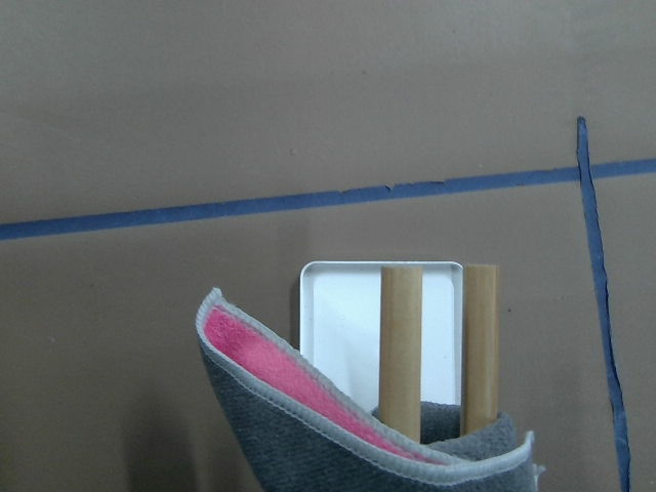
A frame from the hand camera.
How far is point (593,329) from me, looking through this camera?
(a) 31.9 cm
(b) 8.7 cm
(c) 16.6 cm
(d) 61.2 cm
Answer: (a)
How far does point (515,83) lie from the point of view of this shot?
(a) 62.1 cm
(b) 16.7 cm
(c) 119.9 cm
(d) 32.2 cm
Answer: (d)
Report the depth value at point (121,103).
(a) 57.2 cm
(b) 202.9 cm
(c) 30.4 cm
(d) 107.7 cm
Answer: (c)
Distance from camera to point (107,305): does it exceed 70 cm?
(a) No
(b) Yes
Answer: (a)
